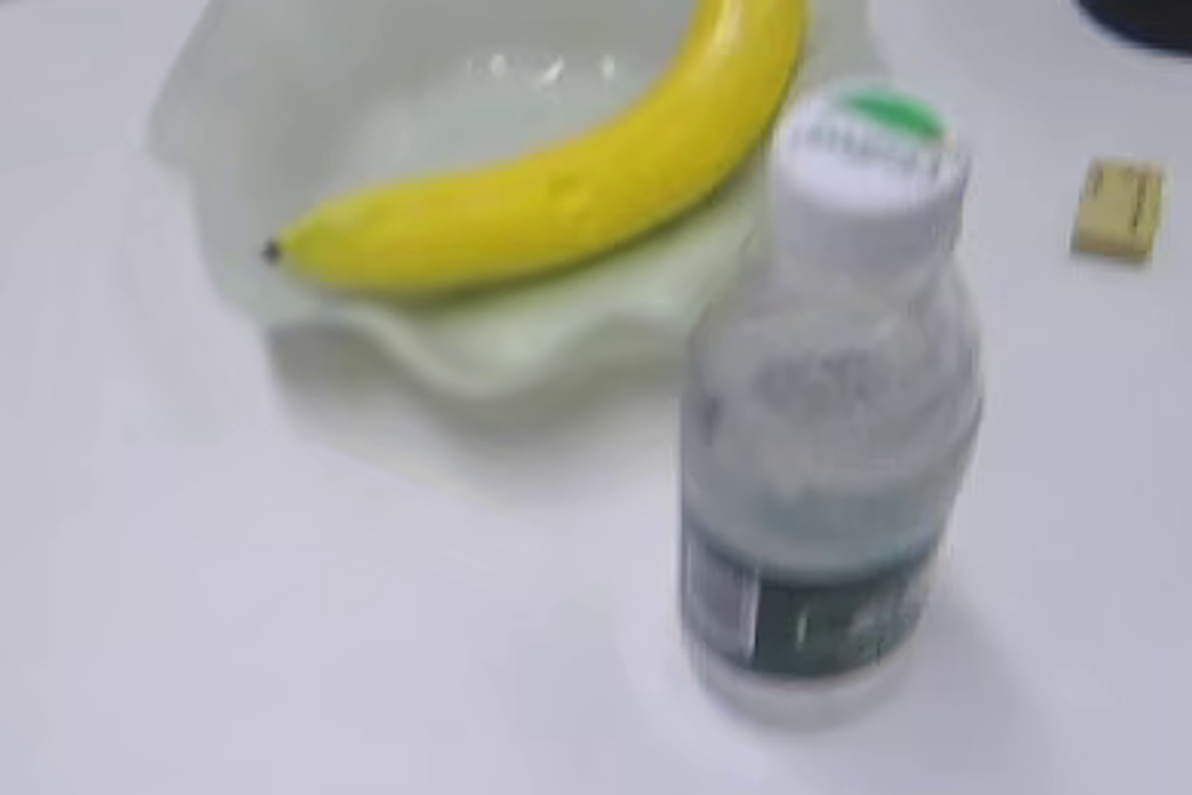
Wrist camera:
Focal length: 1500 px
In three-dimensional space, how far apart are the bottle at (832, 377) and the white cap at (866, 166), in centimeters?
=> 4.0
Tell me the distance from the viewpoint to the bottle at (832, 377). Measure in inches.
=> 10.5
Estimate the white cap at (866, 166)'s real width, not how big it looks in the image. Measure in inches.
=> 1.2
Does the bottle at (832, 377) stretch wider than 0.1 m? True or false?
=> false
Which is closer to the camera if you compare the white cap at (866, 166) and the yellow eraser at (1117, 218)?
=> white cap
